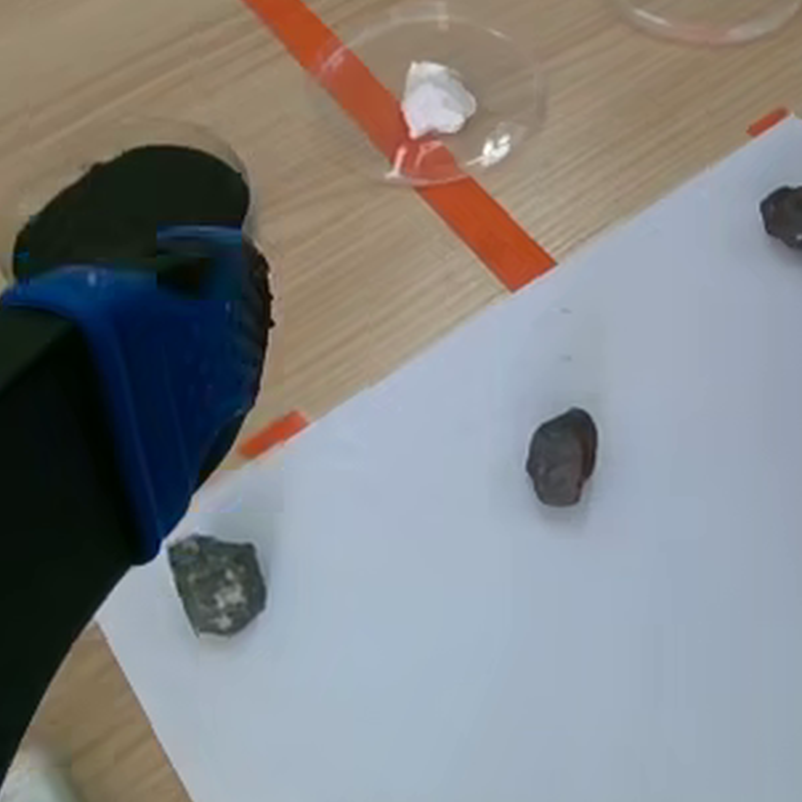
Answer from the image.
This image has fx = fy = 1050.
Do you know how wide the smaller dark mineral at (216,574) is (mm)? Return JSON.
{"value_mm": 22}

